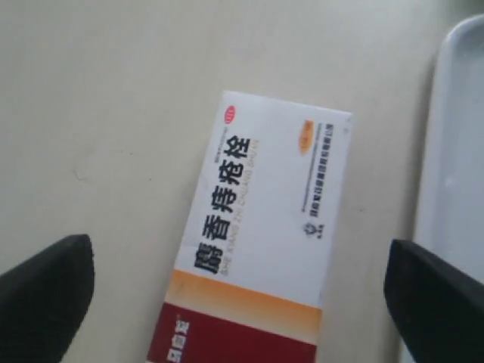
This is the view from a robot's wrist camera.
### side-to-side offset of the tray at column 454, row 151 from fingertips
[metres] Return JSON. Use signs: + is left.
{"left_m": -0.099}

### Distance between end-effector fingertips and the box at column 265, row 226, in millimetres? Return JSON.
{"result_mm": 21}

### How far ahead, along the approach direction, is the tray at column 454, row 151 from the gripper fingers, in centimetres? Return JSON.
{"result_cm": 6.8}

